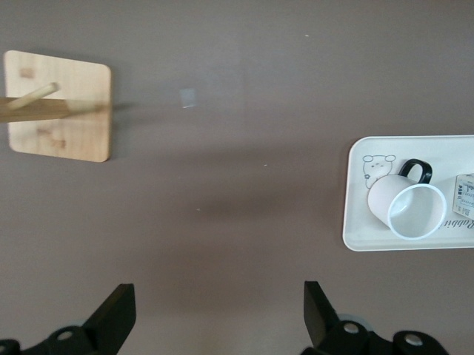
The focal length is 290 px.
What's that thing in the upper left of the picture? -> It's a light wooden stand with a square base, an upright post and a peg sticking out.
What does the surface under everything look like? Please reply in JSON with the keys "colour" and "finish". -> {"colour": "greyish brown", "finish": "smooth, slightly shiny"}
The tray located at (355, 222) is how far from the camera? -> Looks like 541 millimeters.
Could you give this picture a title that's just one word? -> Tabletop
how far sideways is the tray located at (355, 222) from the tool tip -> Around 230 millimeters right.
